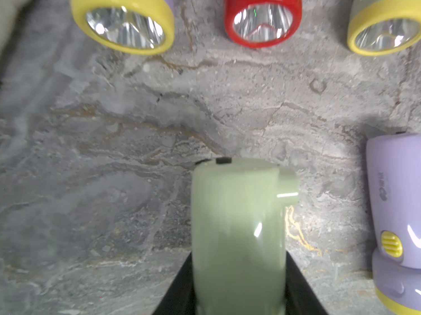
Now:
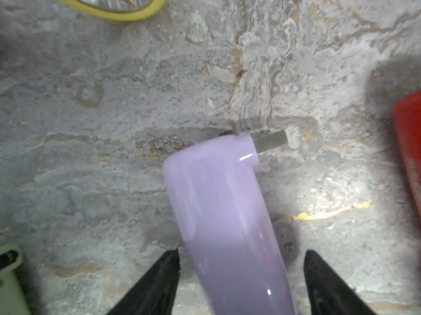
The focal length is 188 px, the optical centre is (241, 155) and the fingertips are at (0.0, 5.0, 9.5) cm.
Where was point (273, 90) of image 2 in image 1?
[410, 117]
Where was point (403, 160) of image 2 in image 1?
out of view
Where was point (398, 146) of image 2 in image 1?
out of view
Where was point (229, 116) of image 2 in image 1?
[387, 124]
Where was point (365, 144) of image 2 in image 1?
out of view
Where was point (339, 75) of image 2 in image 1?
out of view
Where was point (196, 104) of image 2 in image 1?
[372, 111]
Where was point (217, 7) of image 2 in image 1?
[395, 63]
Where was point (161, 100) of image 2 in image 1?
[355, 103]
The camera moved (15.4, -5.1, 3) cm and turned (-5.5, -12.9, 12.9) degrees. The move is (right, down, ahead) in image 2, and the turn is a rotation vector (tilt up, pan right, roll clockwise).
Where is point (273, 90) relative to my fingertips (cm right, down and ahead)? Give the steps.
In image 1: (410, 117)
Lens distortion: small
With the camera's turn undone = (410, 117) rotated by (5.5, 12.9, -12.9) degrees = (497, 28)
Shift in x = 497 - 273 = 224 px
Pixels from centre = 497 - 241 = 256 px
Depth = (focal length × move right - pixels from centre × move ahead) / shift = (188 × 15.4 - 256 × 3) / 224 = (2895.2 - 768) / 224 = 2127.2 / 224 = 9.5 cm
Right of the camera ≈ 1.7 cm
Down from the camera ≈ -3.1 cm
Offset = (right, down, depth) - fingertips = (1.7, -3.1, 9.5) - (0.0, 5.0, 9.5) = (1.7, -8.1, 0.0) cm
If I closed now, would that point be between the fingertips? no
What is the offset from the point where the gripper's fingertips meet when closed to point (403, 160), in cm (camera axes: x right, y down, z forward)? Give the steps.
In image 1: out of view, so can't triangulate
Depth by eye ≈ 8.9 cm
Right of the camera = (x - centre x) × depth / focal length = (403 - 241) × 8.9 / 188 = 7.7 cm
Down from the camera = (y - centre y) × depth / focal length = (160 - 155) × 8.9 / 188 = 0.2 cm
Offset = (right, down, depth) - fingertips = (7.7, 0.2, 8.9) - (0.0, 5.0, 9.5) = (7.7, -4.8, -0.6) cm
If I closed now, would that point be between the fingertips? no
